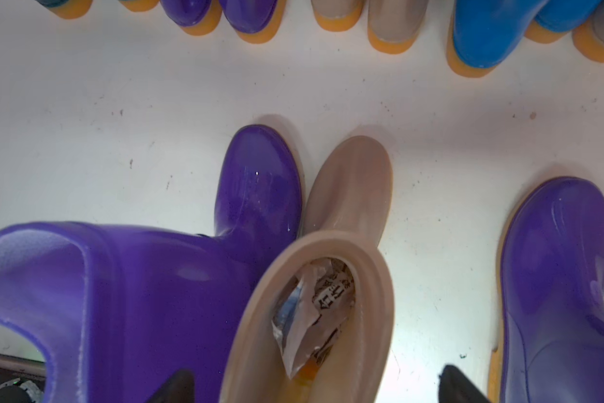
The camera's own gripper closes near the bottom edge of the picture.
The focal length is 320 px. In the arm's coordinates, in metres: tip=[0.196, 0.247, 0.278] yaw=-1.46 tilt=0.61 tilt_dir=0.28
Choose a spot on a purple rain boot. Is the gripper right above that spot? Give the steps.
Purple rain boot: at (126, 300)
Where the gripper would land: (348, 284)
Offset right in the image: about -0.072 m
Offset up in the image: about 0.019 m (as if seen from straight overhead; perspective puts the point's pixel below the landing spot)
Image right, in the arm's axes = (cos(yaw), sin(yaw)) = (cos(-1.46), sin(-1.46)) = (0.111, -0.994)
Image up, in the arm's axes = (-sin(yaw), cos(yaw)) = (0.994, 0.111)
Move = offset right * image right + offset up * image up = -0.072 * (0.111, -0.994) + 0.019 * (0.994, 0.111) = (0.011, 0.074) m
New position = tip + move = (0.196, 0.247) + (0.011, 0.074) = (0.207, 0.321) m
Distance to move = sqrt(0.011^2 + 0.074^2) = 0.075 m
Lined up (within 0.02 m)? 0.075 >= 0.02, so no
